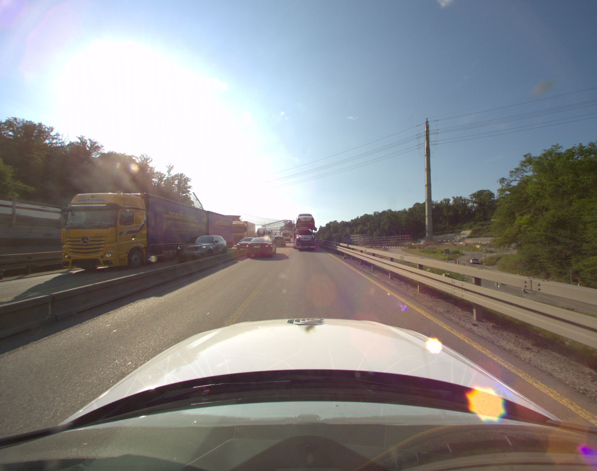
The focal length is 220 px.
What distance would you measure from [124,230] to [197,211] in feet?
26.1

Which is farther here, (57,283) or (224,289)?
(57,283)

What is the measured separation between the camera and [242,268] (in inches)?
420

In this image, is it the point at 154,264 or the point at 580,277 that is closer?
the point at 154,264

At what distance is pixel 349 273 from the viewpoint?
903 cm

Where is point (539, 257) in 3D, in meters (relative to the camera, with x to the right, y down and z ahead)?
(40.48, 4.00, 38.17)

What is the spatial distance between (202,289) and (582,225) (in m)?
45.9

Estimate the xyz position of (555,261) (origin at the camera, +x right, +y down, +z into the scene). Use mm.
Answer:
(38963, 4173, 34391)

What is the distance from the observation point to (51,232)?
15494 mm

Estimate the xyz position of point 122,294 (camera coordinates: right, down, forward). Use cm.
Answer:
(-461, 153, 571)

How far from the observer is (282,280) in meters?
7.76

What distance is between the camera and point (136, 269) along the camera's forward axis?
11.2 m

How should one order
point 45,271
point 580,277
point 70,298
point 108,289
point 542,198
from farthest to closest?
point 542,198 > point 580,277 > point 45,271 > point 108,289 > point 70,298

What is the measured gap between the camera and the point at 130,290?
5.98 metres

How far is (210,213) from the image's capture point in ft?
69.9

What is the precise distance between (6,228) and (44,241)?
2500 mm

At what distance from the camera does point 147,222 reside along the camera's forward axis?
12.5m

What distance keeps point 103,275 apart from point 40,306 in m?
6.77

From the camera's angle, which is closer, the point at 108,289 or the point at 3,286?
the point at 108,289

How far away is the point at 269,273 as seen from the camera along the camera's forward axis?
29.7 feet

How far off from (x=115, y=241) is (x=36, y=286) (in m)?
3.01

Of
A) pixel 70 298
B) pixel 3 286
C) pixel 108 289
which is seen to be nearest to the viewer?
pixel 70 298

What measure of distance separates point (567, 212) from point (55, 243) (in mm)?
59656
